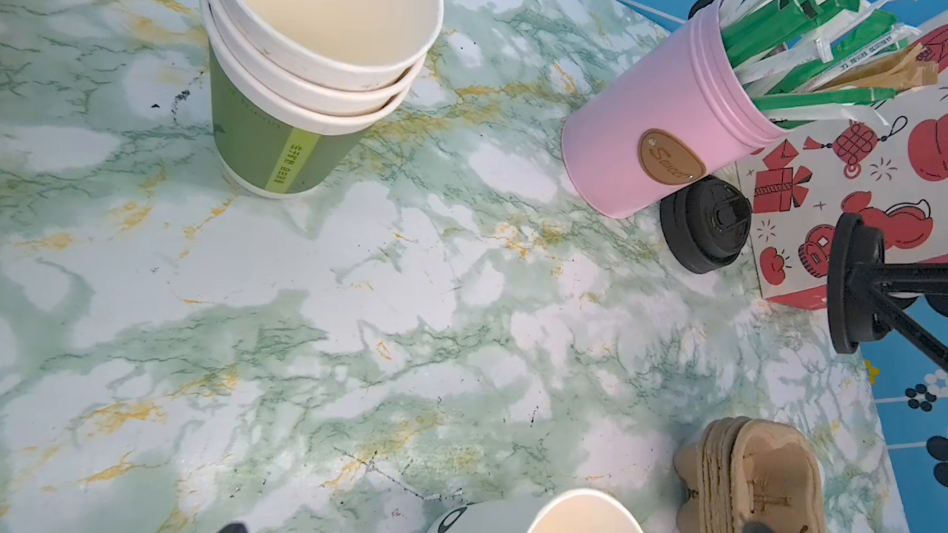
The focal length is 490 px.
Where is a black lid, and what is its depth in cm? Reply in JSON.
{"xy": [707, 210], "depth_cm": 46.9}
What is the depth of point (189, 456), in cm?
23.7
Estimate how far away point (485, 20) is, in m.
0.436
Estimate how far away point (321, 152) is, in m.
0.236
